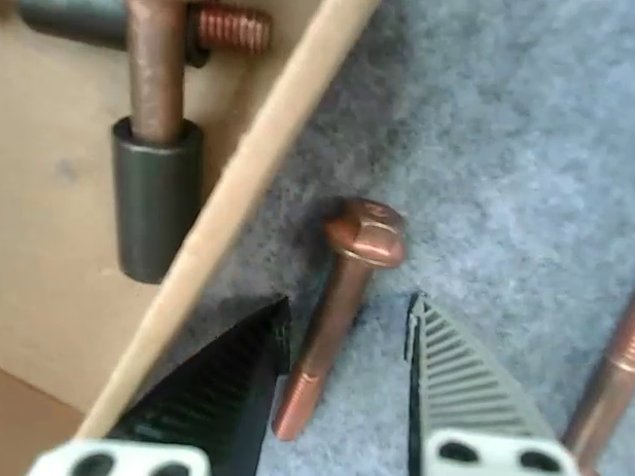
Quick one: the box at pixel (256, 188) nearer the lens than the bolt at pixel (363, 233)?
yes
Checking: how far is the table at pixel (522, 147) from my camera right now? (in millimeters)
Maybe 103 mm.
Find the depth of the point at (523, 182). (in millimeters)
Its depth is about 106 mm.
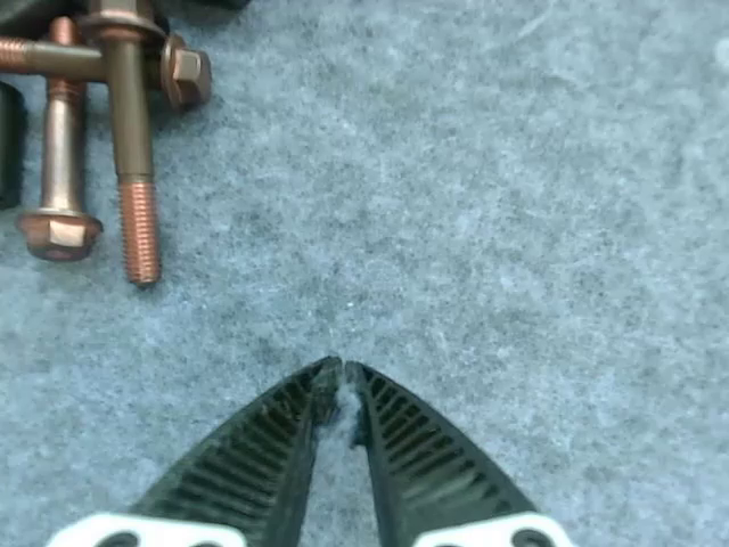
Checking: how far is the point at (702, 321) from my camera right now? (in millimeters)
Maybe 132 mm.
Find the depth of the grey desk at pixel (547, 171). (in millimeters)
Its depth is about 141 mm.
